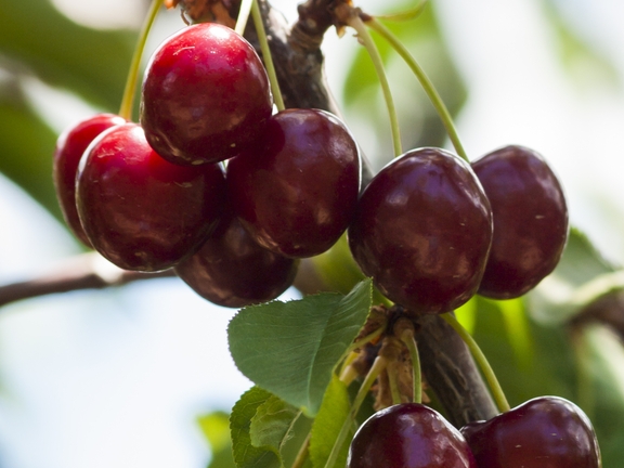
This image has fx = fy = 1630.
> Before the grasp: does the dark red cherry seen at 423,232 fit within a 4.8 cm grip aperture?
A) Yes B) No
A
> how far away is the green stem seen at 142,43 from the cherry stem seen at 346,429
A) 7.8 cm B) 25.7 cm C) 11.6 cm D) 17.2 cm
A
